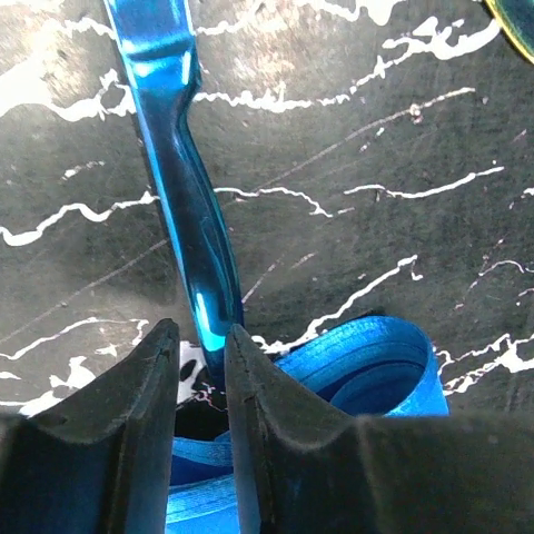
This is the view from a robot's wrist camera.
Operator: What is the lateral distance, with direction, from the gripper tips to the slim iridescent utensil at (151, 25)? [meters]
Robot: For the slim iridescent utensil at (151, 25): 0.012 m left.
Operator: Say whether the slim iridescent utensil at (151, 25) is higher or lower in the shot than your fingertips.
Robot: The slim iridescent utensil at (151, 25) is higher in the shot.
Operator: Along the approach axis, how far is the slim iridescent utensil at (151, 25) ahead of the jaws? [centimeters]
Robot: About 4.3 cm.
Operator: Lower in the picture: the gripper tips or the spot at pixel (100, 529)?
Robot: In the picture, the spot at pixel (100, 529) appears lower than the gripper tips.
